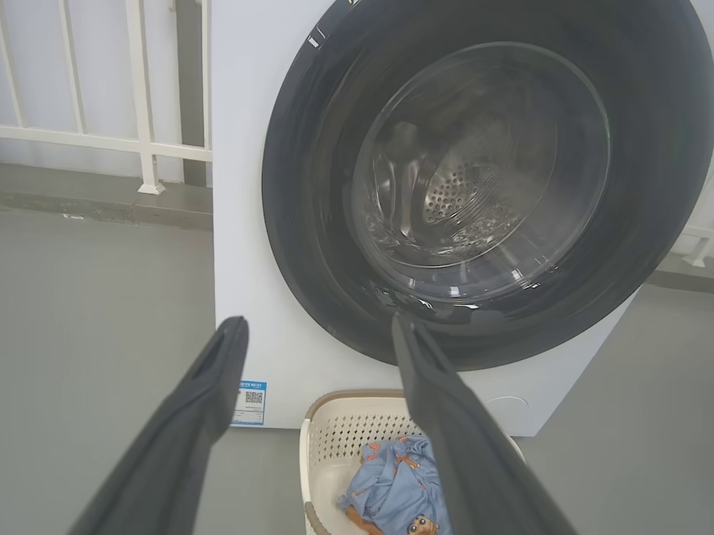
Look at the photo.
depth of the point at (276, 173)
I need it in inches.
13.6 inches.
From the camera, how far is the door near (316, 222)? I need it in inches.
15.2 inches.
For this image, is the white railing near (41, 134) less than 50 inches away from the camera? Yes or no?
Yes.
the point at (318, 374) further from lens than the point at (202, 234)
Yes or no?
No.
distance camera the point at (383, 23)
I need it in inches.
11.6 inches.
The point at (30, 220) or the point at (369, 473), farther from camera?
The point at (30, 220).
